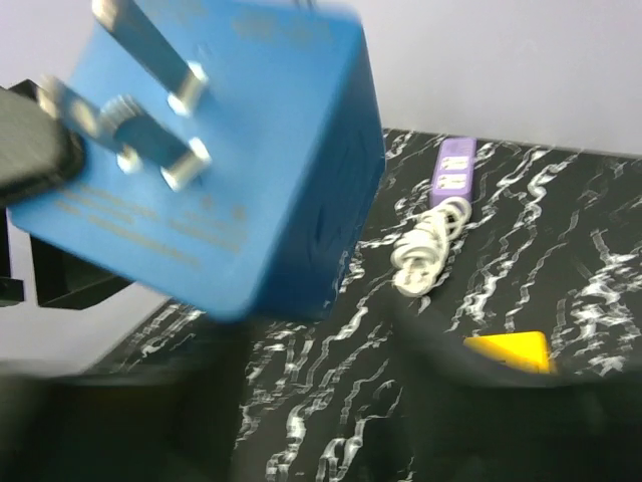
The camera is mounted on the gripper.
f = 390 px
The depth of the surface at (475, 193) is 558mm.
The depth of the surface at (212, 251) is 66mm.
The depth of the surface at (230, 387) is 111mm.
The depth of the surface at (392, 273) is 497mm.
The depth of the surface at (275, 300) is 71mm.
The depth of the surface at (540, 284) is 419mm.
